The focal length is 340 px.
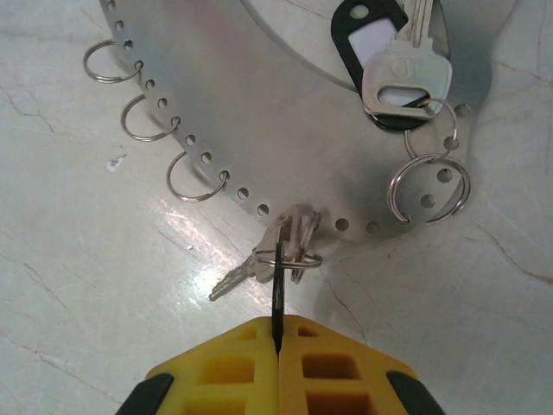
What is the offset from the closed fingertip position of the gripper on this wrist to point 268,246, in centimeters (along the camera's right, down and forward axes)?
(-0.3, -2.2, 2.3)

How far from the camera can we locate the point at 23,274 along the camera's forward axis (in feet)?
0.54

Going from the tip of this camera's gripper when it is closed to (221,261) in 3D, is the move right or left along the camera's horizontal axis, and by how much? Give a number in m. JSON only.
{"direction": "left", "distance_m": 0.021}

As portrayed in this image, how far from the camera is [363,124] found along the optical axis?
113 millimetres

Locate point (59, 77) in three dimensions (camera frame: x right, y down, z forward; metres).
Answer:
(-0.096, -0.059, 0.151)

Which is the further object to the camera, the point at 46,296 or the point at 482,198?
the point at 46,296

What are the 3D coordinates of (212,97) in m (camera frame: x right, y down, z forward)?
(-0.023, -0.042, 0.129)

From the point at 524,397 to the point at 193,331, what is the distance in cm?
11.4

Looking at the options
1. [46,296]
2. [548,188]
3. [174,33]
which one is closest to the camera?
[548,188]

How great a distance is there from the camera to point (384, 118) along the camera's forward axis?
10.6cm

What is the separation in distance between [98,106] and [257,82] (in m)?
0.07

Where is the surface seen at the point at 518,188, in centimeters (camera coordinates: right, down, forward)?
(7.3, -0.6, 10.0)

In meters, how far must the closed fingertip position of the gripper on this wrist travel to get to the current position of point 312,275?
0.03

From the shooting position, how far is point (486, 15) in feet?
0.33

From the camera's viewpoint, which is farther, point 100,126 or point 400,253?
point 100,126

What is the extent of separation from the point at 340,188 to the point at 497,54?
61mm

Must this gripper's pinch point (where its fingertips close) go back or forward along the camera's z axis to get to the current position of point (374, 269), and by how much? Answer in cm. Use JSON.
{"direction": "forward", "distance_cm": 2.1}

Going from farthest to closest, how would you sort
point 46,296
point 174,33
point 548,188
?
1. point 46,296
2. point 174,33
3. point 548,188

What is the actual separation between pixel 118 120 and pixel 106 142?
0.01 m

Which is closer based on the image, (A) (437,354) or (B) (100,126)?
(A) (437,354)

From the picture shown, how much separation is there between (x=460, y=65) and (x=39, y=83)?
173 mm

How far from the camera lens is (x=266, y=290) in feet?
0.41

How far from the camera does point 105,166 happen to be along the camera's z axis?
0.14 metres

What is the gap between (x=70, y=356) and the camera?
157 mm

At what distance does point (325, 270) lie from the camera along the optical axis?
11.9 cm

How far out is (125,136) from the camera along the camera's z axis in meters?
0.14

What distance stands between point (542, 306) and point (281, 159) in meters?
0.09
